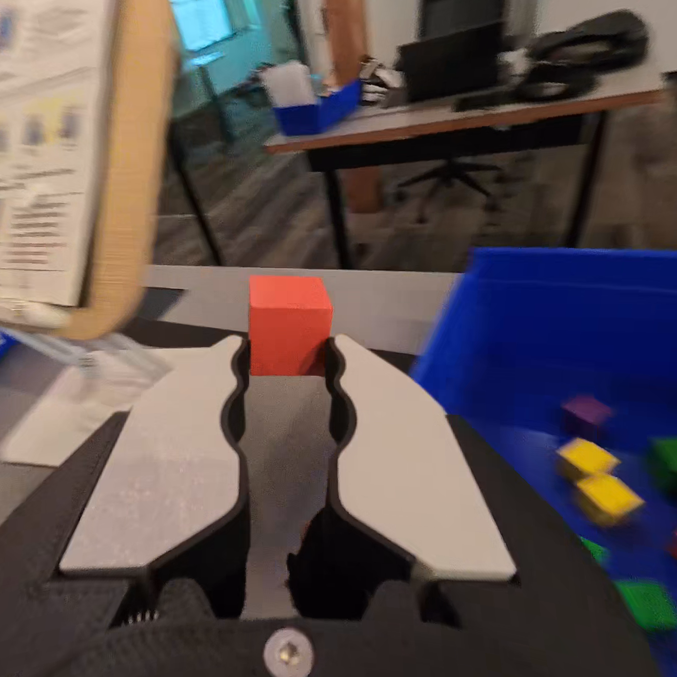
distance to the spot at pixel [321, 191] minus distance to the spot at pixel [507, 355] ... 3.06 meters
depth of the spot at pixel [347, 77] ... 2.45 meters
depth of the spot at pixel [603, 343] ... 0.34 meters
